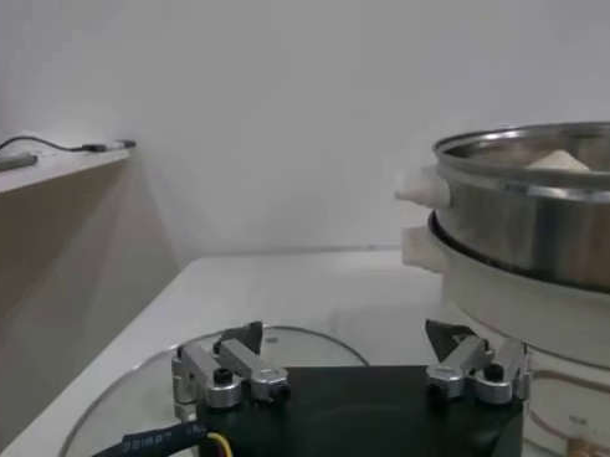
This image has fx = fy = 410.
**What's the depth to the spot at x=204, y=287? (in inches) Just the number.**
25.6

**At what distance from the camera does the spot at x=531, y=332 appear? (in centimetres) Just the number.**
28.2

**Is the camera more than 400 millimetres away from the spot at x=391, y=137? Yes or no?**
yes

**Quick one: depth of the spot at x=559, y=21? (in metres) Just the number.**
0.574

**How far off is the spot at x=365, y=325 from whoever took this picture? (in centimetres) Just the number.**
50.4

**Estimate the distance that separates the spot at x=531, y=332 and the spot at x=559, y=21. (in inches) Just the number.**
20.5

